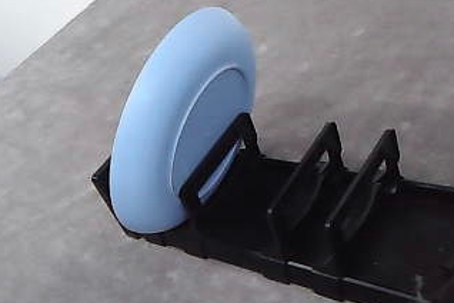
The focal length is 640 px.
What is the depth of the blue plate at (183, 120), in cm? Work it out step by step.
Real size ≈ 18.5 cm
Edge pixels: (117, 219), (239, 23)
Size in pixels = √((239 − 117)² + (219 − 23)²) = 231 px
Depth = focal length × real size / size in pixels = 640 × 18.5 / 231 = 51.3 cm
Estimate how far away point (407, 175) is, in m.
0.544
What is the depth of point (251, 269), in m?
0.528
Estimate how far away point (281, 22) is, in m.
0.811
